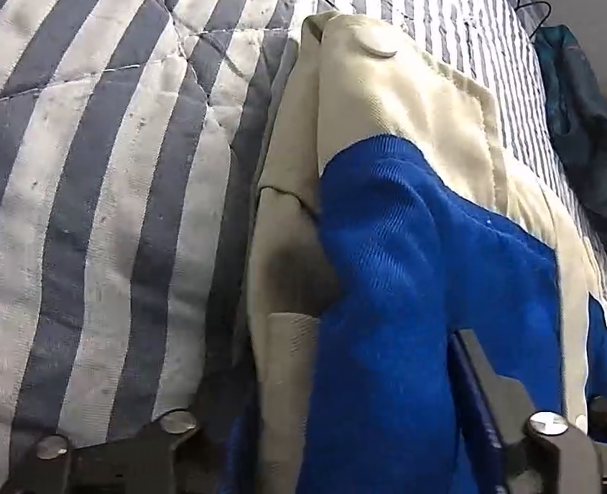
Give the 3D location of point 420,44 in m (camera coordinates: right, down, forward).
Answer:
(0.069, -0.124, 0.243)

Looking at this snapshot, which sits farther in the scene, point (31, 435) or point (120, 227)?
point (120, 227)

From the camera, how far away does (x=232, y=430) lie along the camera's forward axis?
83 mm

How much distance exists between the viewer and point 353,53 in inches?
4.84

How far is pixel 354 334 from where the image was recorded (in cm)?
9.2

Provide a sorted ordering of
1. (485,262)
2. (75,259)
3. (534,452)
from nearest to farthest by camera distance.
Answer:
(534,452) → (75,259) → (485,262)

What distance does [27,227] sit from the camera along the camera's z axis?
83 mm

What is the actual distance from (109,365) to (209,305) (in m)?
0.032

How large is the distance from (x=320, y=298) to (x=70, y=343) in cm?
6.2

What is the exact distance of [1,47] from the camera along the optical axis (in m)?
0.081

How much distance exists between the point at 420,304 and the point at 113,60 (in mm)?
100

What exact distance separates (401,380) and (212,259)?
0.192 ft

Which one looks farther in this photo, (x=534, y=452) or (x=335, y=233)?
(x=335, y=233)

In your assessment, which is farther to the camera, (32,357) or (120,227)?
(120,227)

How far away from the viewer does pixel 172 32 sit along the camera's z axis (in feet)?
0.387

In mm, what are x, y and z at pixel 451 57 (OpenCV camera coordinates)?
(100, -132, 275)

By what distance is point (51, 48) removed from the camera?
91mm

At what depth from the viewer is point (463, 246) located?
122mm

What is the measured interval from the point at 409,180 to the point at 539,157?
1.187 ft

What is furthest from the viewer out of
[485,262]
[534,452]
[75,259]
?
[485,262]

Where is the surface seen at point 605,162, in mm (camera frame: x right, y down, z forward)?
(381, -106, 460)

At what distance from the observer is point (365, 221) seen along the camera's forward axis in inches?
4.09

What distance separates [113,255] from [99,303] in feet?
0.039
